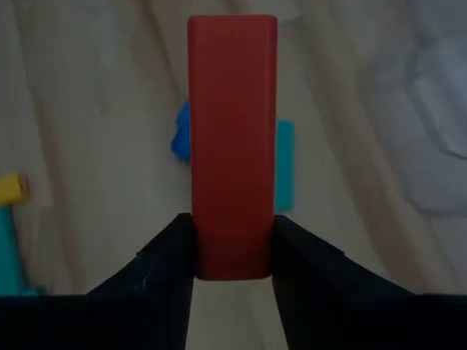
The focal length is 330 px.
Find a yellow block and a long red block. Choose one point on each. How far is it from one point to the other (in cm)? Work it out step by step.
Yellow block: pixel (1, 193), depth ≈ 27.9 cm
Long red block: pixel (232, 40), depth ≈ 9.0 cm
Difference in the image plane ≈ 19.0 cm
Depth difference = 27.9 - 9.0 = 18.9 cm
Total distance = sqrt(difference in the image plane^2 + depth difference^2) = sqrt(19.0^2 + 18.9^2) = 26.8 cm
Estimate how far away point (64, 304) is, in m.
0.035
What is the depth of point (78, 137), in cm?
30.2
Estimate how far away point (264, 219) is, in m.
0.097
